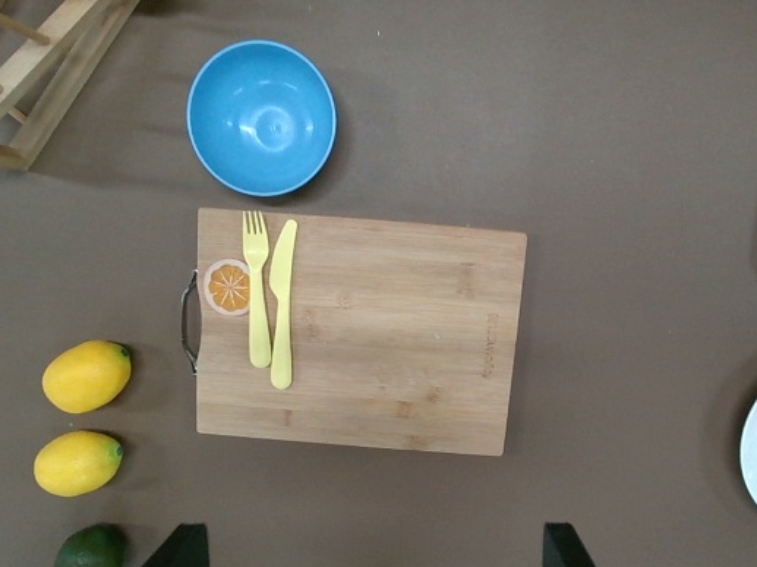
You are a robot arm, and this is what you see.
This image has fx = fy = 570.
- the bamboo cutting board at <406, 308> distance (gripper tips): 16.6 inches
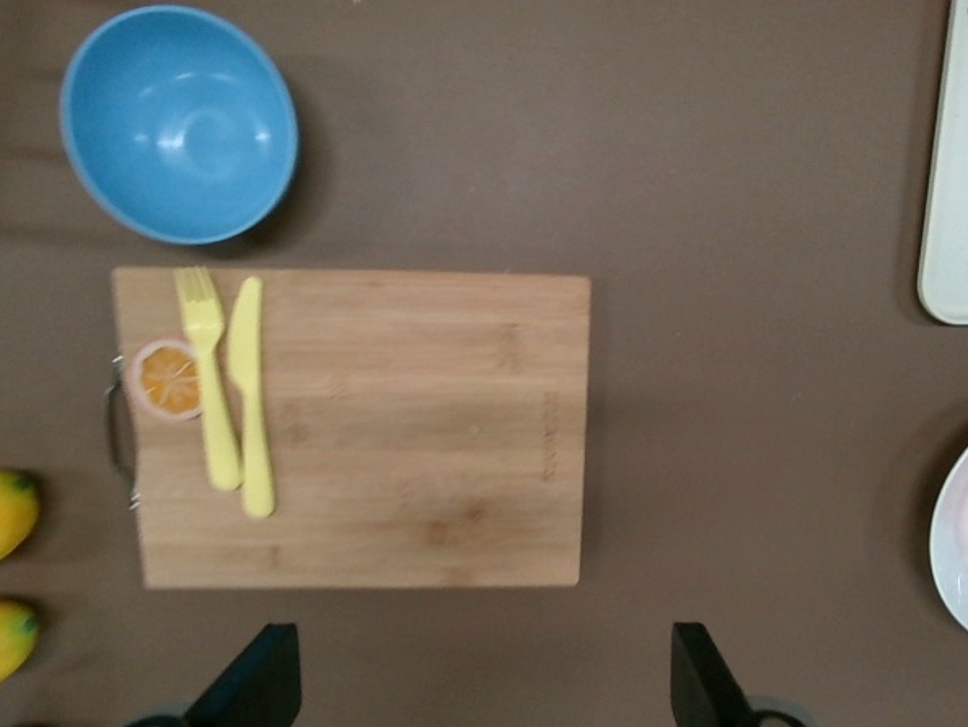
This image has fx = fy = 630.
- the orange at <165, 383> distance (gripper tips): 14.8 inches
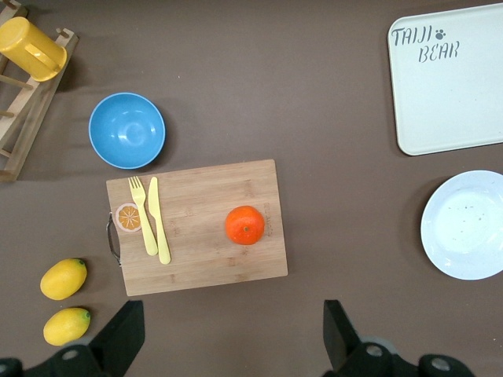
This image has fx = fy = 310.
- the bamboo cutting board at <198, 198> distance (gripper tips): 17.5 inches
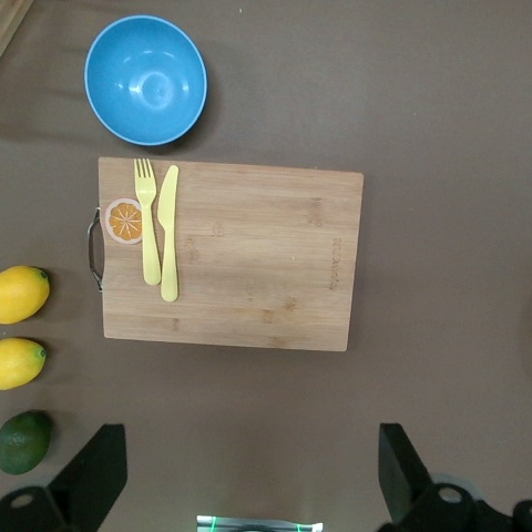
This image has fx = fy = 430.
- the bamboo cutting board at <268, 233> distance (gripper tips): 15.7 inches
